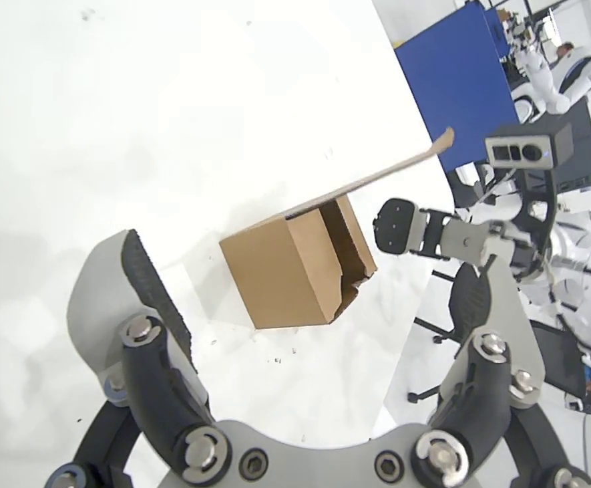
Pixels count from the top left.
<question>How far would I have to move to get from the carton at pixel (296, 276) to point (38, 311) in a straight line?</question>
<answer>14.9 cm</answer>
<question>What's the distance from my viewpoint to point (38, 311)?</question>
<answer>17.4 cm</answer>
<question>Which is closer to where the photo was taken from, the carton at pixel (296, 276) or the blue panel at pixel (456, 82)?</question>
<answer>the carton</answer>
